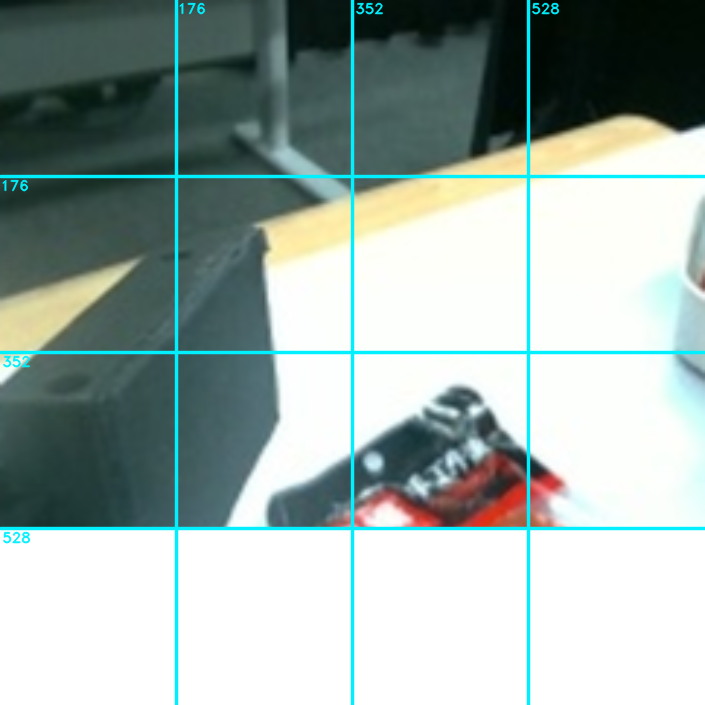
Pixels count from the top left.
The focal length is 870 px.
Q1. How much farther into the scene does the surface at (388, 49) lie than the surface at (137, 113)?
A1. 0.47 metres

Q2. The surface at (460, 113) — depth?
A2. 2.38 metres

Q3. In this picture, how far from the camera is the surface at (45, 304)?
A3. 0.49 metres

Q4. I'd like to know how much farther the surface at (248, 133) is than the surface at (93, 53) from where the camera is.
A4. 0.30 metres

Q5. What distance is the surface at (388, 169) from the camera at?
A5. 2.06 metres

